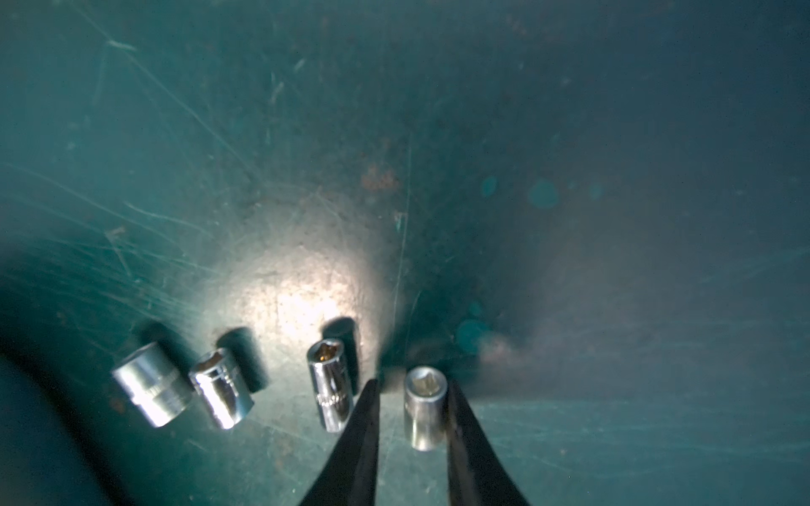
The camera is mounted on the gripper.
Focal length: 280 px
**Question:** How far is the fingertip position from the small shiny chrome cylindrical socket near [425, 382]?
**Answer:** 15 millimeters

